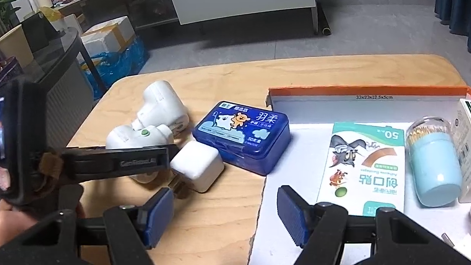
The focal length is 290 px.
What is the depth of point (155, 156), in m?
0.215
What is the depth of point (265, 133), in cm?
26.2
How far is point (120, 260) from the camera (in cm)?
6.2
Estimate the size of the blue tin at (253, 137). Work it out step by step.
True size ≈ 9.2 cm
Endpoints: (203, 119), (284, 149)
Size in the image = √((284 − 203)² + (149 − 119)²) = 86 px
